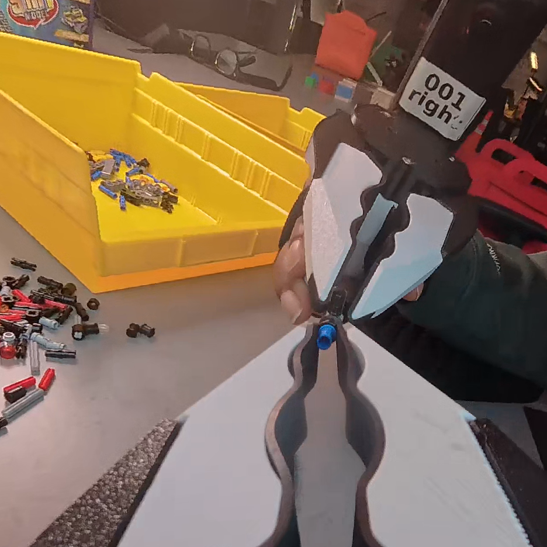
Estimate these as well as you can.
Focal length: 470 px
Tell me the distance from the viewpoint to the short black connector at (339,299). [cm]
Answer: Somewhere near 17.2 cm.
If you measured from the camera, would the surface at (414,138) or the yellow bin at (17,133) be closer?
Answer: The surface at (414,138) sits closer.
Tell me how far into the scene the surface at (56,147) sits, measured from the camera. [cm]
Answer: Somewhere near 33.6 cm.
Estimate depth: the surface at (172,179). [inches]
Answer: Maybe 23.3 in.
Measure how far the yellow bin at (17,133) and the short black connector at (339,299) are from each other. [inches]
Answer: Roughly 11.7 in.
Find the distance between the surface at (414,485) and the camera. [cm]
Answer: I'd say 7.2 cm.
